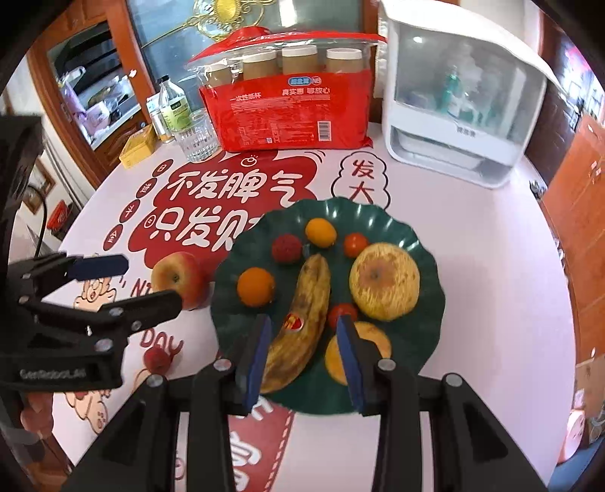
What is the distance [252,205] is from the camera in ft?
1.085

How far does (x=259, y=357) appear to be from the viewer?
0.293 feet

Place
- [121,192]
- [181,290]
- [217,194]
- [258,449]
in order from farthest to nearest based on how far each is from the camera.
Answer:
1. [121,192]
2. [217,194]
3. [181,290]
4. [258,449]

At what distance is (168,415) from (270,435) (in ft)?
0.550

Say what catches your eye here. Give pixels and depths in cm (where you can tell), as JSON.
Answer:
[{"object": "glass tumbler", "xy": [197, 137]}, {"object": "red lychee", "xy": [286, 247], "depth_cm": 24.9}, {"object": "red-yellow apple", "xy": [179, 278], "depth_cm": 22.0}, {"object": "spotted banana", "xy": [306, 302], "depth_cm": 20.2}, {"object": "white appliance", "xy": [465, 98], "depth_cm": 21.1}, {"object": "dark green scalloped plate", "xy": [423, 347], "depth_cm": 18.1}]

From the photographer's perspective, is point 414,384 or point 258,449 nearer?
point 414,384

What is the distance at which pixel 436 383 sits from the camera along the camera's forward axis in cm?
6.9

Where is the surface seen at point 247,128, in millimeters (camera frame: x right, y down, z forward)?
(-99, -234, 356)

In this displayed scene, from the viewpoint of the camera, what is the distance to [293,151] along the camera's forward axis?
0.394m

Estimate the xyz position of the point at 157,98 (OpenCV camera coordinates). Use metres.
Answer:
(-0.432, -0.479, 0.452)

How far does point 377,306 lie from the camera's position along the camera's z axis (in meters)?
0.187

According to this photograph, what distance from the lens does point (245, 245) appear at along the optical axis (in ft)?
0.866

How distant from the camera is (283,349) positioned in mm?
178

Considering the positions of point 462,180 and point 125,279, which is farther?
point 462,180

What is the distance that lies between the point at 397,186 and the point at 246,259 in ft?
0.812

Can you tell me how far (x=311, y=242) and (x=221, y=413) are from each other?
0.751 ft

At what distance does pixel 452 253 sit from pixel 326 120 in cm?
28.0

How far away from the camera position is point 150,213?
35.7 centimetres
